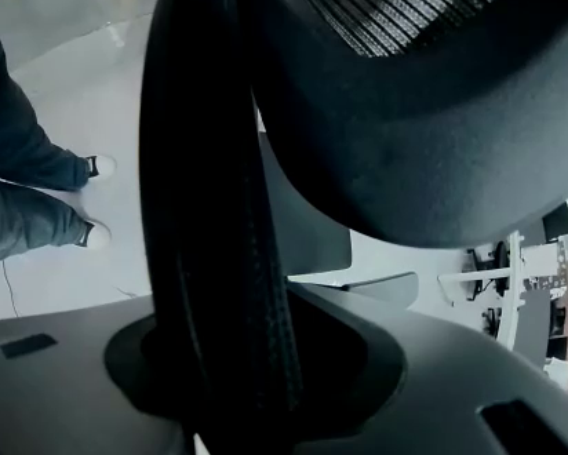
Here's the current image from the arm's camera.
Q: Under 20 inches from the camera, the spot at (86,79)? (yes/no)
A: No.
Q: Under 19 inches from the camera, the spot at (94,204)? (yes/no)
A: No.
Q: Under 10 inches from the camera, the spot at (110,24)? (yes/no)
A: No.
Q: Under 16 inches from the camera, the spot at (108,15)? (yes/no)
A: No.
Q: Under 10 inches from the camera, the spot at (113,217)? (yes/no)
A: No.
